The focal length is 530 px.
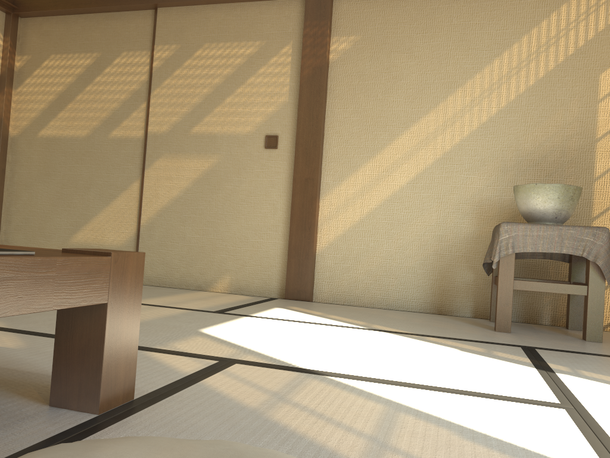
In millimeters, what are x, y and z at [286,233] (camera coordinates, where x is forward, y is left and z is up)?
(3877, 133, -33)

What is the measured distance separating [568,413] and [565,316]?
7.13 feet

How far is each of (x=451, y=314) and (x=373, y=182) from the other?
3.44ft

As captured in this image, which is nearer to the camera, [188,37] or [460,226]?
[460,226]

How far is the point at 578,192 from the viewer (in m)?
2.89

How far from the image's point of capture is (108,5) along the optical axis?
4.31 m

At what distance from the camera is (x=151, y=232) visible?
4.19 metres

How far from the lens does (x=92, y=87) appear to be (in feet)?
14.5

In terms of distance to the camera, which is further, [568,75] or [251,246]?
[251,246]

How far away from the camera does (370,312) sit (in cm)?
333

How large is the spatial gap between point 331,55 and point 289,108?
491 millimetres

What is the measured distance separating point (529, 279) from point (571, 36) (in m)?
1.60

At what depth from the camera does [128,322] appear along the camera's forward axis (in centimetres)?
122

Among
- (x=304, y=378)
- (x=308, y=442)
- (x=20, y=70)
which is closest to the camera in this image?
(x=308, y=442)

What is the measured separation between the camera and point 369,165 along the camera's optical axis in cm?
373

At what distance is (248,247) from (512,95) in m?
2.12

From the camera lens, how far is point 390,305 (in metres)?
3.64

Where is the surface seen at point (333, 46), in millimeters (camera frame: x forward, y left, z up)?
(3843, -210, 1324)

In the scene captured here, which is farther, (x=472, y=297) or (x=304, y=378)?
(x=472, y=297)

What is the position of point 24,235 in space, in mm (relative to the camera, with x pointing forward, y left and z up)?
(4551, 2414, -59)

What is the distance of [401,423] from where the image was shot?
1.22 metres

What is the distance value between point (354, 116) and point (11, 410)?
10.1 ft

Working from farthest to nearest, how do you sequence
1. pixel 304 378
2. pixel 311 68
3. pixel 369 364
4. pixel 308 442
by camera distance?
pixel 311 68
pixel 369 364
pixel 304 378
pixel 308 442
